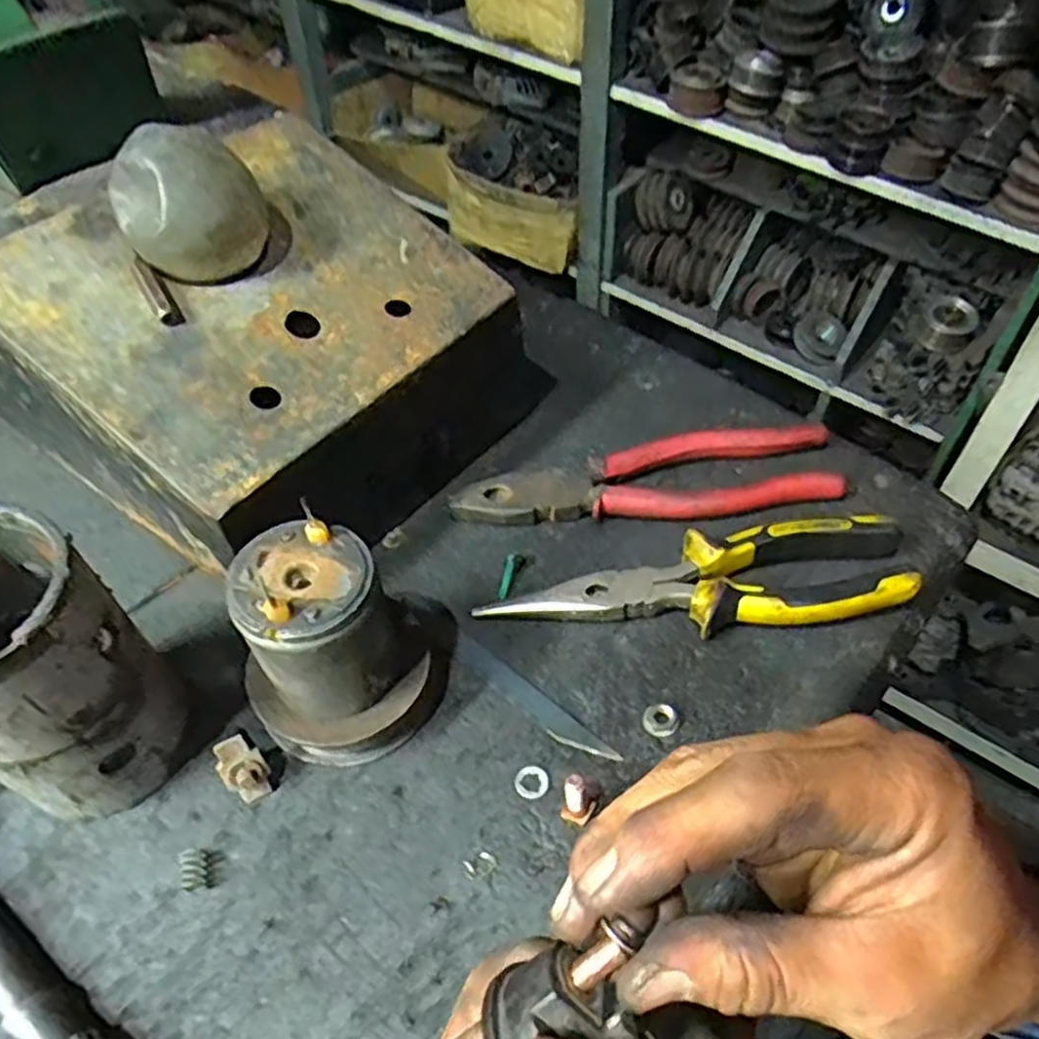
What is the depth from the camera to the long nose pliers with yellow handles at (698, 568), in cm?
35.5
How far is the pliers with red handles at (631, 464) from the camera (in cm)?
39.5
